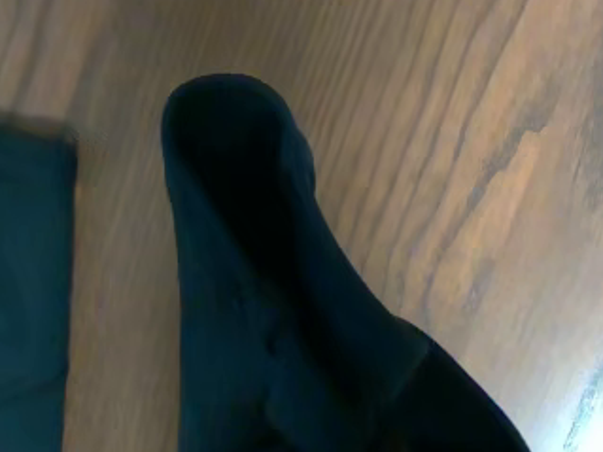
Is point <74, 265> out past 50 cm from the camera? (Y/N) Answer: N.
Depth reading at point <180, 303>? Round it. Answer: 27 cm.
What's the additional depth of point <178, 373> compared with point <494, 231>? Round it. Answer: 4 cm.
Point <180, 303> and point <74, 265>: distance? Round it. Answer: 5 cm.
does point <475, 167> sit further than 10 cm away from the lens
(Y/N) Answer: Y.
